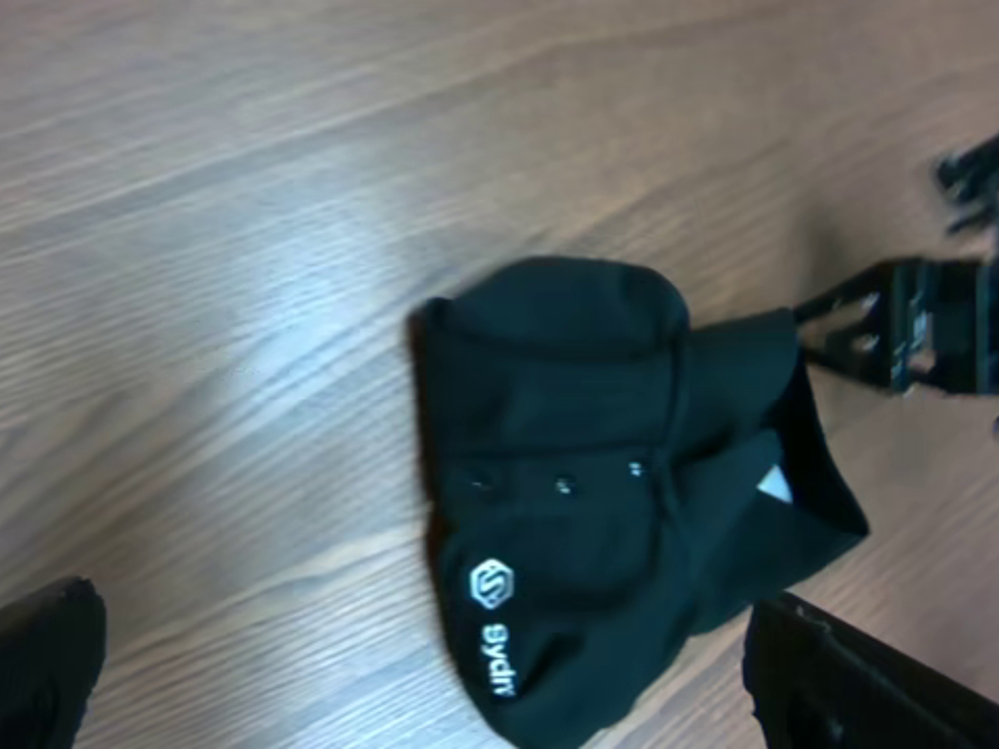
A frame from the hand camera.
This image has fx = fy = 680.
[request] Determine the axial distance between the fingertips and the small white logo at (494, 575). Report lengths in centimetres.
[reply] ~20.0cm
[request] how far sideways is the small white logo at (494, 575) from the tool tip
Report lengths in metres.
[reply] right: 0.034m
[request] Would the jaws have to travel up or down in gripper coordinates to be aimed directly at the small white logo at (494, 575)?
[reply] down
